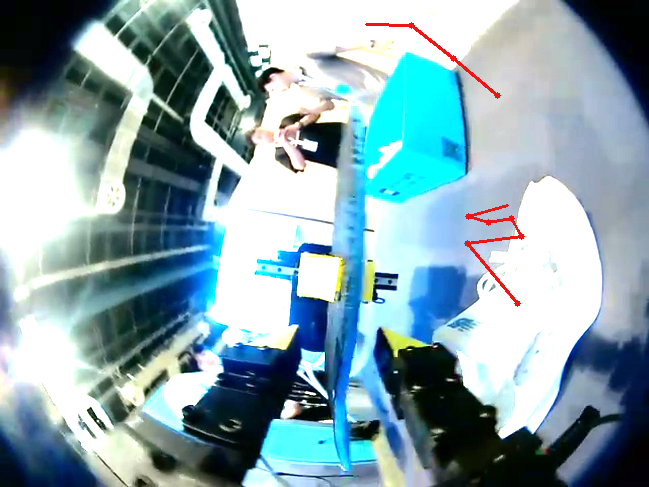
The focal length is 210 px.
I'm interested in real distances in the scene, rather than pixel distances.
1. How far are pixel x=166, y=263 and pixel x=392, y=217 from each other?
5.55 m.
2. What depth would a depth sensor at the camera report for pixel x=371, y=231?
2.00 m.
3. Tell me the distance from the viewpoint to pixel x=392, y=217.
0.73 m.
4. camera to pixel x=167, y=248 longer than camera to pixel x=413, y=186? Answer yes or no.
Yes.
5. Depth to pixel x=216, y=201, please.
5.35 m.
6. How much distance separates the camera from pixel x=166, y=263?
4.02 m.
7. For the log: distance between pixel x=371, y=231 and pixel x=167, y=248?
4.92 m.
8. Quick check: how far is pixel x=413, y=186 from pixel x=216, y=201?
6.25 m.
